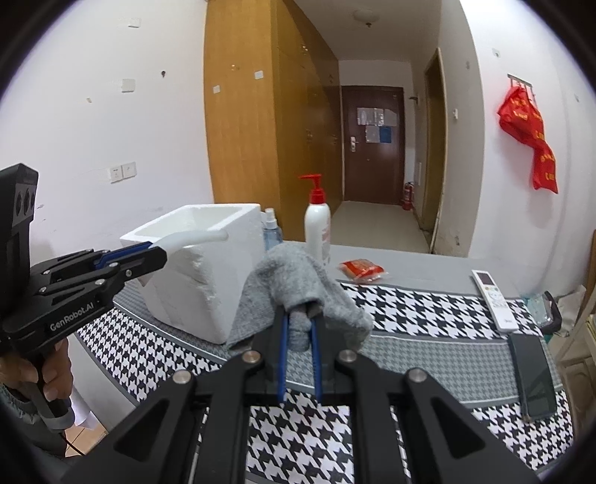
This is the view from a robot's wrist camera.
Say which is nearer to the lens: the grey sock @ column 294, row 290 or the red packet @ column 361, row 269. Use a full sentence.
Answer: Looking at the grey sock @ column 294, row 290 and the red packet @ column 361, row 269, the camera sits closer to the grey sock.
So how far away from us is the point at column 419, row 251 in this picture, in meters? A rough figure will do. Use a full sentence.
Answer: The point at column 419, row 251 lies at roughly 2.08 m from the camera.
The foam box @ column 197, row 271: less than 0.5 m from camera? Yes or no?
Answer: Yes.
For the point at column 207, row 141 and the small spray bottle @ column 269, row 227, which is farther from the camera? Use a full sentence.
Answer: Comparing how far the point at column 207, row 141 and the small spray bottle @ column 269, row 227 are from the camera, the farther is the point at column 207, row 141.
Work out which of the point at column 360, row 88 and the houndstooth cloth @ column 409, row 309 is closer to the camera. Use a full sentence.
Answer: When the point at column 360, row 88 and the houndstooth cloth @ column 409, row 309 are compared by distance to the camera, the closer is the houndstooth cloth @ column 409, row 309.
